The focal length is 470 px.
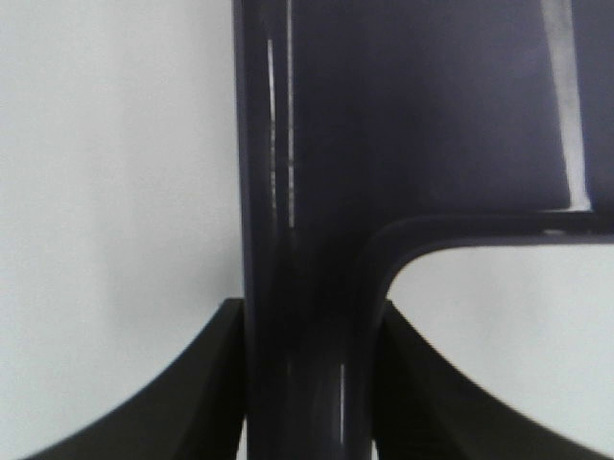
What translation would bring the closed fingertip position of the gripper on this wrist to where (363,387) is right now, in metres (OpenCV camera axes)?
(0.016, 0.017, 0.008)

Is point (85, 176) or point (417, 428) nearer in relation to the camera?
point (417, 428)

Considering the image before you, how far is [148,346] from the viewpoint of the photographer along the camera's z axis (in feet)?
0.625

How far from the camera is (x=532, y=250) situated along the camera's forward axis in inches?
7.82

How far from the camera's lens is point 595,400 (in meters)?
0.203

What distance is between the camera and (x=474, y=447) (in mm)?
61

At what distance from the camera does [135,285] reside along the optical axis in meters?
0.189

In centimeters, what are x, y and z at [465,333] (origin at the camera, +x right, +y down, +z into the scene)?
(6.7, 5.2, 19.8)

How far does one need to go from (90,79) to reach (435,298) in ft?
0.535

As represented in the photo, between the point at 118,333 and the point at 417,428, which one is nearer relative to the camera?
the point at 417,428

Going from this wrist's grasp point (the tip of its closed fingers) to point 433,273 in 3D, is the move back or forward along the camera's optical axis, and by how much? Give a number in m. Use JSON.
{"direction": "forward", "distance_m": 0.076}

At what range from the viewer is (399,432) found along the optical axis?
91 millimetres

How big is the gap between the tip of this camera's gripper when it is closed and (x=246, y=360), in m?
0.016

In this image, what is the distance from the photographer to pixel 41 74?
18.4 centimetres

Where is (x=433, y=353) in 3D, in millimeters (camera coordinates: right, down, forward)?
(24, 27, 91)

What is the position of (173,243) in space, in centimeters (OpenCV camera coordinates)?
(-5.3, 1.4, 19.0)

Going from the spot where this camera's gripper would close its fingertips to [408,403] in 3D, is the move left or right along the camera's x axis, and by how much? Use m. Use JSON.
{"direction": "right", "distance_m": 0.018}

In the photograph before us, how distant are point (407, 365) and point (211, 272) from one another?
0.391 feet

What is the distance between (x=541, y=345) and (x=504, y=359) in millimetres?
17

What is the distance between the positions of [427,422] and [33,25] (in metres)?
0.195

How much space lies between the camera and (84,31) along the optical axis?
0.185 metres

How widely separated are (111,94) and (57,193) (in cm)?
4.4

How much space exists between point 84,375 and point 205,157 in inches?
3.88

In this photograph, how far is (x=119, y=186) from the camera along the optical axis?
0.187 metres
